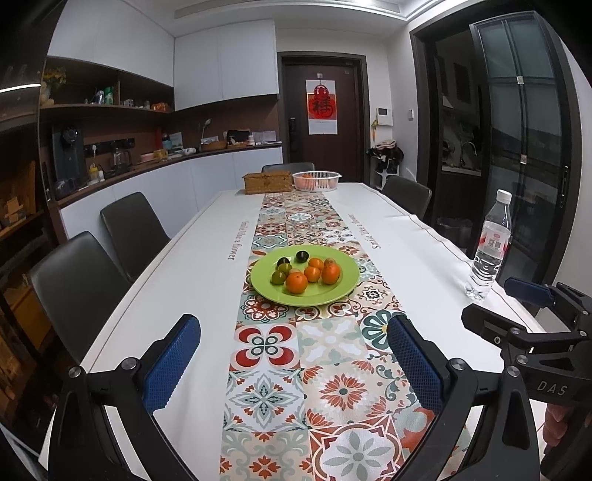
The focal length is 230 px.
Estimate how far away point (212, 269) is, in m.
0.522
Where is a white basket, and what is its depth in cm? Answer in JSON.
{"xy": [316, 180], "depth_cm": 110.9}
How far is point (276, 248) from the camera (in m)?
0.596
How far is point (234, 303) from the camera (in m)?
0.408
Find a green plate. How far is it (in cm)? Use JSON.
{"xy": [344, 292], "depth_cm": 38.6}
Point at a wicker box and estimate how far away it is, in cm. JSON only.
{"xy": [266, 182], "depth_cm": 116.5}
